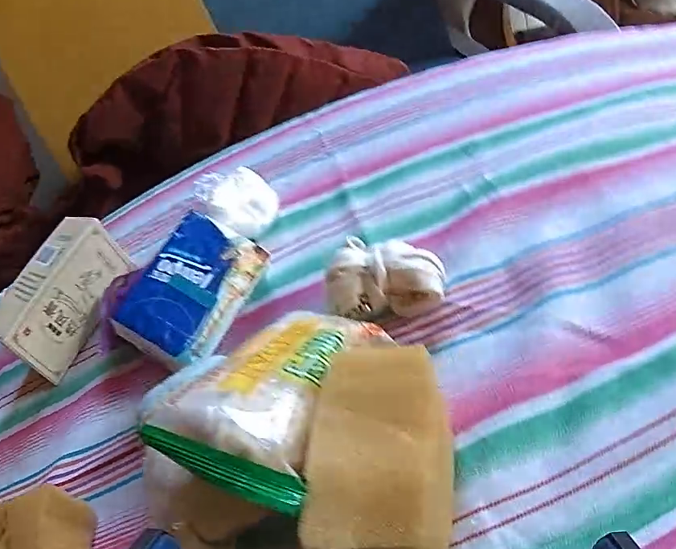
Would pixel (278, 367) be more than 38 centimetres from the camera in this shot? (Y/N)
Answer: N
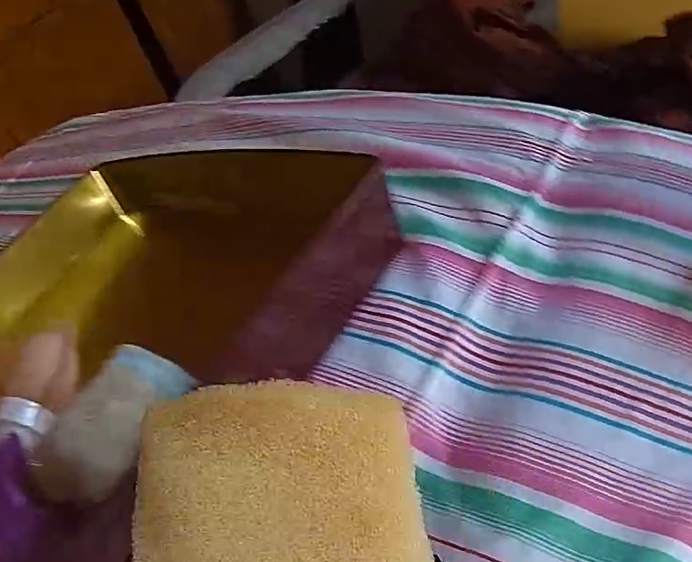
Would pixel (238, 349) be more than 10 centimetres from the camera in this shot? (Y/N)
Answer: Y
